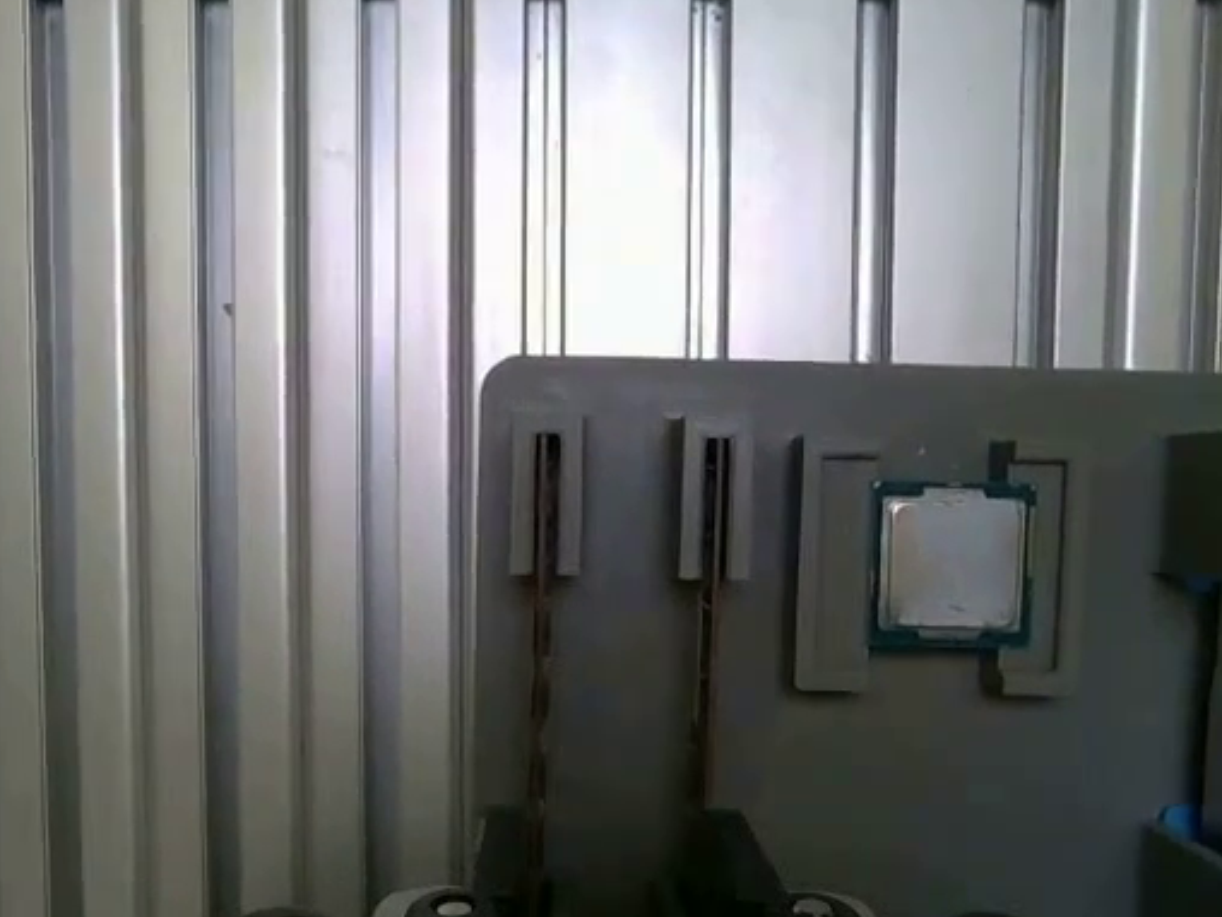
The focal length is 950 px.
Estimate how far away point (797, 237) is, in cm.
22.5
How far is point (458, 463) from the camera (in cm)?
22.9
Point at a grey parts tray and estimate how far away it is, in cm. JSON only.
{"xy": [932, 785], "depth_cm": 22.5}
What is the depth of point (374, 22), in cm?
22.6
